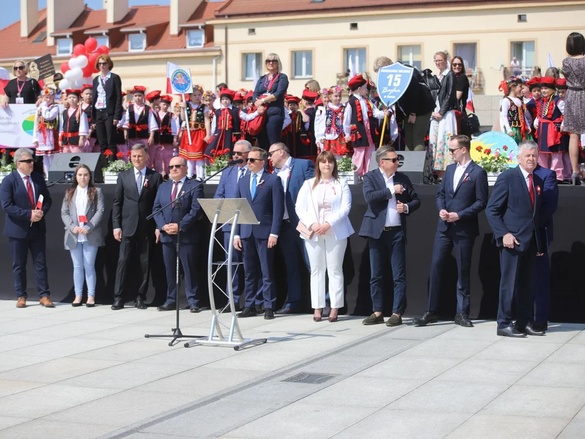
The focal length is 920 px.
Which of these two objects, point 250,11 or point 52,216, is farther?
point 250,11

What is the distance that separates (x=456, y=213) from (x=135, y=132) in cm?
678

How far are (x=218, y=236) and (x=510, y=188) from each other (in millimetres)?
4293

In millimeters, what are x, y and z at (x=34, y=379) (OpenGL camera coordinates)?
(-2217, -1374, -7841)

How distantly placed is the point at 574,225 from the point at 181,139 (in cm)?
706

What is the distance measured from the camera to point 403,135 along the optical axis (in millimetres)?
13434

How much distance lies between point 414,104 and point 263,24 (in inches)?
1362

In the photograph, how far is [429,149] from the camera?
514 inches

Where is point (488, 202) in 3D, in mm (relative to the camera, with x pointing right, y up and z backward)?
(2105, 180, -9886)

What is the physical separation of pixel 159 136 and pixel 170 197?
3593 millimetres

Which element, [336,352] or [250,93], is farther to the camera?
[250,93]

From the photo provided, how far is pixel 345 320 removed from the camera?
11.0 meters

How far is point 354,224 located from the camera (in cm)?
1146

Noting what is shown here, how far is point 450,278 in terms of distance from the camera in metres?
10.8

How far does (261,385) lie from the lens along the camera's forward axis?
24.4 ft

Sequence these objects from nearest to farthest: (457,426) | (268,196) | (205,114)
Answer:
(457,426), (268,196), (205,114)

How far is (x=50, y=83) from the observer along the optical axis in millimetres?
36631

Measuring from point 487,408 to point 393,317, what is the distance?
384 cm

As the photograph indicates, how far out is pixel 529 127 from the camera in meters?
13.5

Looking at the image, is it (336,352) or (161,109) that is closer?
(336,352)

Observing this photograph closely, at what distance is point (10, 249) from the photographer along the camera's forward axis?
13.4 metres

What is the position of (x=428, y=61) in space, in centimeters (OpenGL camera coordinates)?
(639, 739, -4311)

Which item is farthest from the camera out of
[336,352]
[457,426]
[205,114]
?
[205,114]
